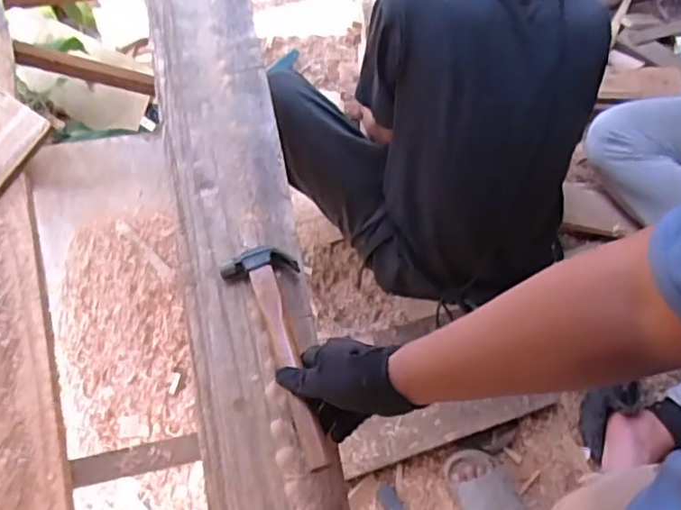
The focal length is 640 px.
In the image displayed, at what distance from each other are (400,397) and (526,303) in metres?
0.168

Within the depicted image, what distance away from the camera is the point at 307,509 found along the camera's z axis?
0.684m

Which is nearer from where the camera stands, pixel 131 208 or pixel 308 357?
pixel 308 357

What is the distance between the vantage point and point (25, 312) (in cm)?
79.3

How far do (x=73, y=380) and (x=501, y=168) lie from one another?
1064 millimetres

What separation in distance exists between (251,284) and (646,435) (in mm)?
921

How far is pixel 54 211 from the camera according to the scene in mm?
1551

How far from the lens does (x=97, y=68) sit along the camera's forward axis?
4.496 ft

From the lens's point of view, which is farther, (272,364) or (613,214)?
(613,214)

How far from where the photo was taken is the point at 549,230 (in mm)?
1121

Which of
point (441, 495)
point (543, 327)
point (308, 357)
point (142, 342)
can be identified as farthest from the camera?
point (142, 342)

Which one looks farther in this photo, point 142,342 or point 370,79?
point 142,342

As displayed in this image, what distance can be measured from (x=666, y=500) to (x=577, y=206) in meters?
1.099

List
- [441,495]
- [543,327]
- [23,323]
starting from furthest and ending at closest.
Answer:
[441,495] → [23,323] → [543,327]

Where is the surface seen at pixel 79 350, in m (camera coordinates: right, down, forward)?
(-0.598, 0.219, 1.486)

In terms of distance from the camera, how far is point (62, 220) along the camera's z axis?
1.573m

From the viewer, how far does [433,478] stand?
1.324m

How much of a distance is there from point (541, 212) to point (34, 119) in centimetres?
80.4

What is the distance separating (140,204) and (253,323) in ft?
2.938

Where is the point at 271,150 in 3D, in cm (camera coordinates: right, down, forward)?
(-9.2, -14.2, 86.4)

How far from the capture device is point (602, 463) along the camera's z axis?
1.313m

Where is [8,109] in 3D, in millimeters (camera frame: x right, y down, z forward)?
(-453, -199, 886)

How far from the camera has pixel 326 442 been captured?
26.31 inches
